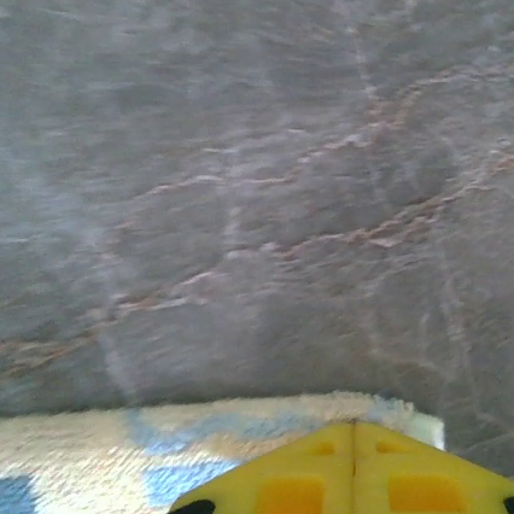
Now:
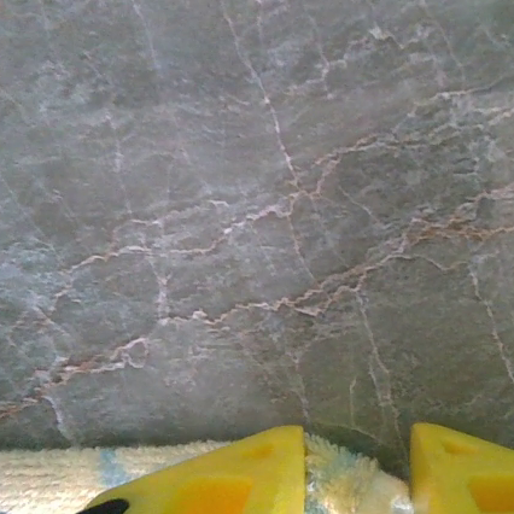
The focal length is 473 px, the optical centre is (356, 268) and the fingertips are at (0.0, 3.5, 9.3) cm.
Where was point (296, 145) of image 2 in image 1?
[378, 75]
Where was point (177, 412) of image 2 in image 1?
[240, 350]
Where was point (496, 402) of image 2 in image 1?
out of view
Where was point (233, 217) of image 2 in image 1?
[311, 147]
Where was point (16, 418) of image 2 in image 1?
[63, 360]
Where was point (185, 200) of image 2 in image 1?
[262, 129]
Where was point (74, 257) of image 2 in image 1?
[139, 187]
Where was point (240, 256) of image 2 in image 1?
[316, 186]
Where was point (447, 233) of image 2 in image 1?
out of view
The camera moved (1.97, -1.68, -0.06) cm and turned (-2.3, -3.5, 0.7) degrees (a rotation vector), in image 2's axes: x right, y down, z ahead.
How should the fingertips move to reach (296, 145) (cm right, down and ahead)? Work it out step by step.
In image 1: (378, 75)
Lens distortion: small
Without the rotation = (378, 75) rotated by (2.3, 3.5, -0.7) degrees = (405, 51)
Disparity in x = 405 - 296 = 109 px
Pixels from centre = 405 - 356 = 49 px
Depth = (focal length * move right - pixels from centre * move ahead) / disparity = (473 * 1.97 - 49 * (-0.06)) / 109 = (931.81 - (-2.94)) / 109 = 934.75 / 109 = 8.6 cm
Right of the camera = (x - centre x) * depth / focal length = (296 - 356) * 8.6 / 473 = -1.1 cm
Down from the camera = (y - centre y) * depth / focal length = (145 - 268) * 8.6 / 473 = -2.2 cm
From the fingertips = (right, down, depth) - fingertips = (-1.1, -2.2, 8.6) - (0.0, 3.5, 9.3) = (-1.1, -5.7, -0.7) cm
Between the fingers? no
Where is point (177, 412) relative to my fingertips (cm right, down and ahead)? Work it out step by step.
In image 1: (240, 350)
Lens distortion: small
Without the rotation = (240, 350) rotated by (2.3, 3.5, -0.7) degrees = (272, 331)
Disparity in x = 272 - 177 = 95 px
Pixels from centre = 272 - 356 = -84 px
Depth = (focal length * move right - pixels from centre * move ahead) / disparity = (473 * 1.97 - (-84) * (-0.06)) / 95 = (931.81 - 5.04) / 95 = 926.77 / 95 = 9.8 cm
Right of the camera = (x - centre x) * depth / focal length = (177 - 356) * 9.8 / 473 = -3.7 cm
Down from the camera = (y - centre y) * depth / focal length = (412 - 268) * 9.8 / 473 = 3.0 cm
From the fingertips = (right, down, depth) - fingertips = (-3.7, 3.0, 9.8) - (0.0, 3.5, 9.3) = (-3.7, -0.5, 0.5) cm
Between the fingers? maybe
